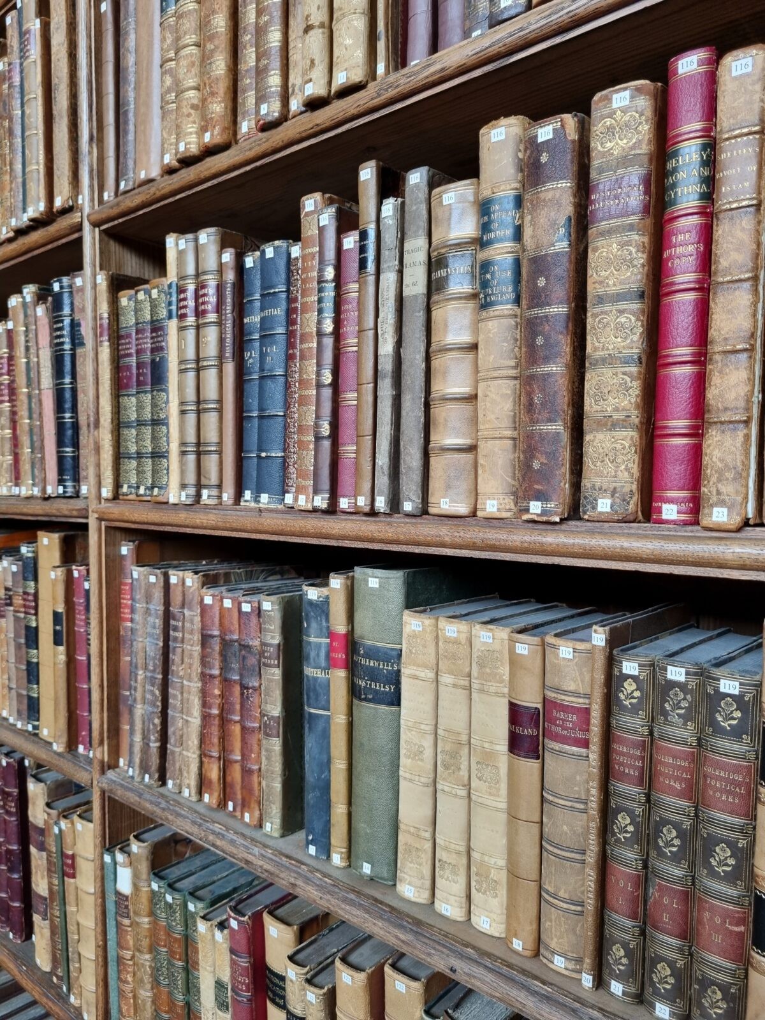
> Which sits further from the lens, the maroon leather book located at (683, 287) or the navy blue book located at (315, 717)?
The navy blue book.
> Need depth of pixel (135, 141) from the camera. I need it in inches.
About 30.0 inches.
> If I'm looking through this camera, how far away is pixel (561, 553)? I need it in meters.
About 0.525 meters.
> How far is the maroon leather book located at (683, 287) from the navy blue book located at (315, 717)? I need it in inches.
About 13.9 inches.
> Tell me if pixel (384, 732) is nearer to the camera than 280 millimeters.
No.
